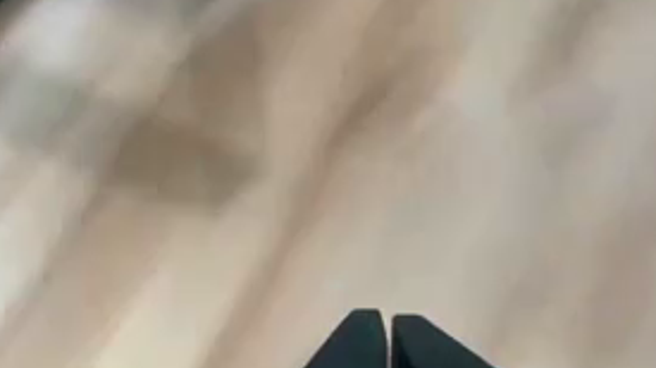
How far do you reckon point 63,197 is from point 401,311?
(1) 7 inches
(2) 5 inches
(1)
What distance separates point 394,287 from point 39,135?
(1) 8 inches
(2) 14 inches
(1)
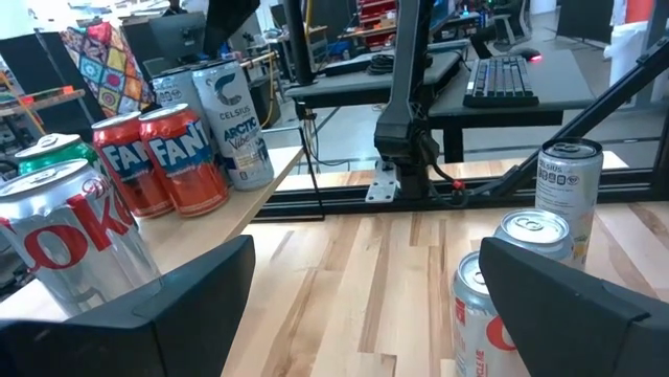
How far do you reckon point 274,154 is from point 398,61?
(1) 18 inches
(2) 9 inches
(2)
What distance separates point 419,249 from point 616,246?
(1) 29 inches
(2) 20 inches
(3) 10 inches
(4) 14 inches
(3)
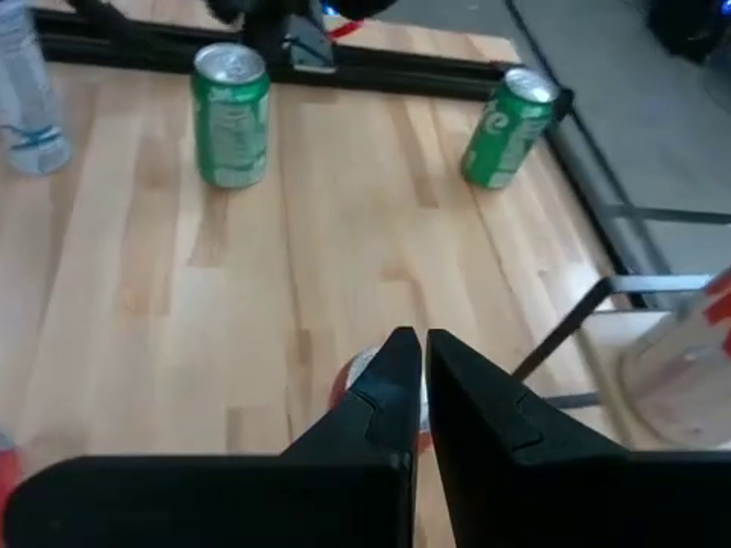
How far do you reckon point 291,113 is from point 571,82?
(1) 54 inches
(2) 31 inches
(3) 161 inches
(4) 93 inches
(4)
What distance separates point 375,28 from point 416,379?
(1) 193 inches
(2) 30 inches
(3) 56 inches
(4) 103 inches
(2)
